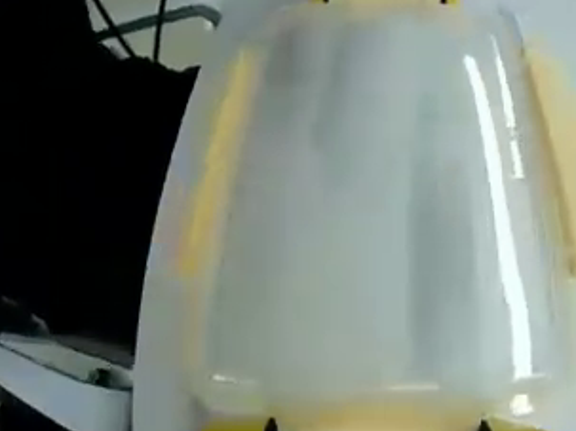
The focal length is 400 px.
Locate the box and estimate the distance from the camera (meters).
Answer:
(375, 206), 0.216 meters

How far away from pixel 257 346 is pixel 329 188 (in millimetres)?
95

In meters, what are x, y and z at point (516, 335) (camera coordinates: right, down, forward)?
(0.117, 0.062, 0.178)

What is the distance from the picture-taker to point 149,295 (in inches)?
10.52

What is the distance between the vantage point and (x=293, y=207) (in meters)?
0.23

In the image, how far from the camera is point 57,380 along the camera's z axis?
0.34 metres

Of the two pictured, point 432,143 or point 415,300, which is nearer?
point 415,300

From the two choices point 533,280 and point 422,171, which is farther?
point 422,171

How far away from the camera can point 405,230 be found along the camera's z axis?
20.7 cm

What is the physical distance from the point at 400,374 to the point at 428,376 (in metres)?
0.01

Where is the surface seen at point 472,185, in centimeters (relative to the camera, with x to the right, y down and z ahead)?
(10.3, -1.9, 21.0)

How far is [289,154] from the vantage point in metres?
0.24

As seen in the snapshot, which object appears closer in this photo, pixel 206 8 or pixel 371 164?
pixel 371 164

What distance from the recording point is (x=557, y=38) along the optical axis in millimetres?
274

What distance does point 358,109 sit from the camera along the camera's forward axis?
240mm

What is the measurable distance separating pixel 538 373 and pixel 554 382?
0.02 m

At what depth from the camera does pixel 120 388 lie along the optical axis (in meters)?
0.36

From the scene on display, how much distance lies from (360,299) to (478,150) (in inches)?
4.45
